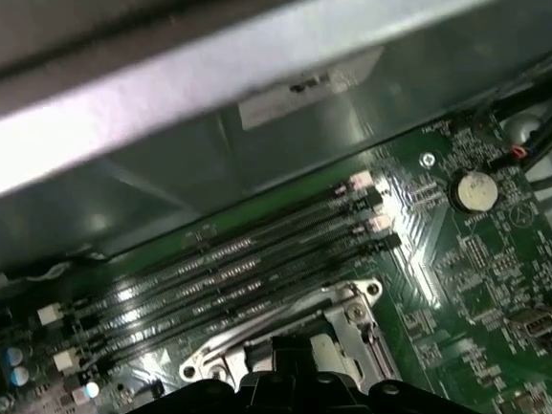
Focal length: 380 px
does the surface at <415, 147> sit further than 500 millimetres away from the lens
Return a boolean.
false

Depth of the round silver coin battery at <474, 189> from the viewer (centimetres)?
The depth is 18.4 centimetres.

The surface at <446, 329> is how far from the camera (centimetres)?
18.2 centimetres, roughly.

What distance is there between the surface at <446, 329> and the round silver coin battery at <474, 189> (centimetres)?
Estimated: 6.9 centimetres.

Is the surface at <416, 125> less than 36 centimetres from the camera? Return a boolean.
true

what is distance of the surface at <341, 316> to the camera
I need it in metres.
Roughly 0.174 metres from the viewpoint.

